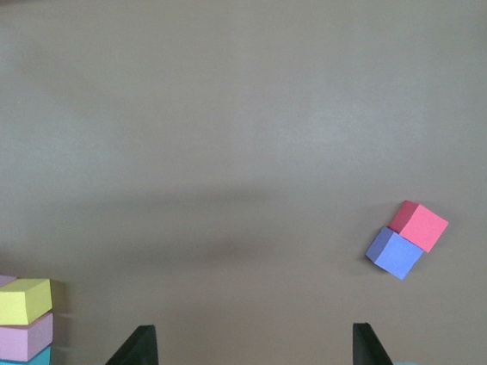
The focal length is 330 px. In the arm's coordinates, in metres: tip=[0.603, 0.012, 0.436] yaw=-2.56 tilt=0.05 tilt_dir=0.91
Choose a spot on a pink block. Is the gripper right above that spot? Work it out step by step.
Pink block: at (416, 223)
Going straight down, the gripper lands at: (279, 209)
Offset right in the picture ≈ 0.223 m
Offset up in the picture ≈ -0.019 m
Picture right, in the arm's axes = (cos(yaw), sin(yaw)) = (cos(-2.56), sin(-2.56)) = (-0.836, -0.549)
Picture up, in the arm's axes = (-sin(yaw), cos(yaw)) = (0.549, -0.836)
Move = offset right × picture right + offset up × picture up = 0.223 × (-0.836, -0.549) + (-0.019) × (0.549, -0.836) = (-0.197, -0.107) m
Target = tip + move = (0.603, 0.012) + (-0.197, -0.107) = (0.406, -0.095) m
Length of the move = √((-0.197)² + (-0.107)²) = 0.224 m
Lined up (within 0.02 m)? 0.224 ≥ 0.02, so no
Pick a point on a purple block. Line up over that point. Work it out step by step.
Purple block: at (391, 251)
Going straight down, the gripper lands at: (279, 209)
Offset right in the picture ≈ 0.184 m
Offset up in the picture ≈ -0.065 m
Picture right, in the arm's axes = (cos(yaw), sin(yaw)) = (cos(-2.56), sin(-2.56)) = (-0.836, -0.549)
Picture up, in the arm's axes = (-sin(yaw), cos(yaw)) = (0.549, -0.836)
Move = offset right × picture right + offset up × picture up = 0.184 × (-0.836, -0.549) + (-0.065) × (0.549, -0.836) = (-0.190, -0.047) m
Target = tip + move = (0.603, 0.012) + (-0.190, -0.047) = (0.413, -0.035) m
Length of the move = √((-0.190)² + (-0.047)²) = 0.196 m
Already lined up (within 0.02 m)? 0.196 ≥ 0.02, so no
